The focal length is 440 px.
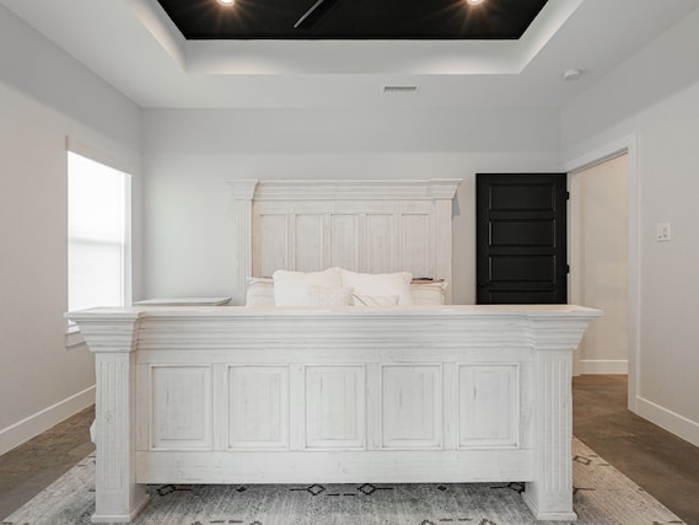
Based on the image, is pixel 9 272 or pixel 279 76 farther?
pixel 279 76

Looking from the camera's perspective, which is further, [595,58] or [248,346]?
[595,58]

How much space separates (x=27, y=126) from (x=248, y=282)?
1.97m

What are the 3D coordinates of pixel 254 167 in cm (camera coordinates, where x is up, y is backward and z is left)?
(96, -445, 96)

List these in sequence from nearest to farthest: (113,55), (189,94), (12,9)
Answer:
(12,9), (113,55), (189,94)

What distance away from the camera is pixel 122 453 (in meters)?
1.81

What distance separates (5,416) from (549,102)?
5.06 m

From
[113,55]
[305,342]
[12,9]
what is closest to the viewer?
[305,342]

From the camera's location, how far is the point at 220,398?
6.16 feet

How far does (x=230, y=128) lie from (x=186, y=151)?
51 centimetres

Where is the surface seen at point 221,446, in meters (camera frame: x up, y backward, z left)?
(-0.79, -1.87, 0.55)

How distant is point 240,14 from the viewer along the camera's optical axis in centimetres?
323

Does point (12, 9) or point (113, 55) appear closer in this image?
point (12, 9)

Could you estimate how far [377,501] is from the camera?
201cm

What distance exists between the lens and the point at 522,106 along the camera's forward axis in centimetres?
441

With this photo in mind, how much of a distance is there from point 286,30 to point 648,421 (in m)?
3.97

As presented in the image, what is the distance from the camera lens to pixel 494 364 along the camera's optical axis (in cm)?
188

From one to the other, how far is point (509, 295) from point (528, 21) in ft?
7.89

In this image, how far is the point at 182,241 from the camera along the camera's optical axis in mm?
4481

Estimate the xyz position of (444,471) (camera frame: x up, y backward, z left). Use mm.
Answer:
(-893, -1869, -405)

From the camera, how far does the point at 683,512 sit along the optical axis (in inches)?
76.7

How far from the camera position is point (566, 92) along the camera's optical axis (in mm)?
4052

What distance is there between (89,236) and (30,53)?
143 cm
